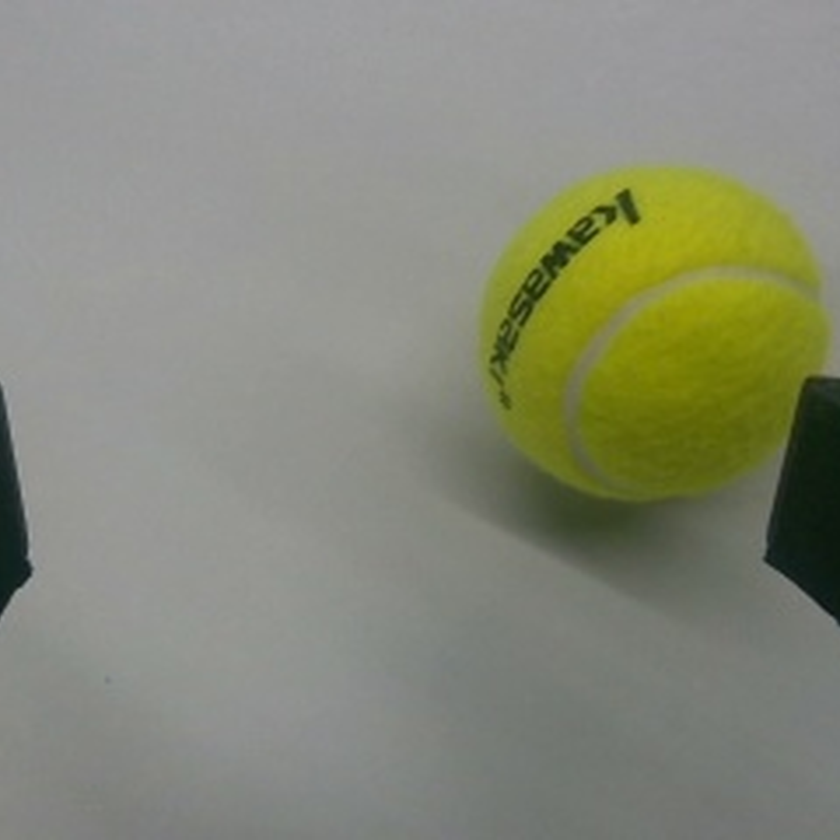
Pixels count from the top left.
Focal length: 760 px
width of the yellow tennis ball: 60 millimeters.
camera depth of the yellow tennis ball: 125 millimeters.
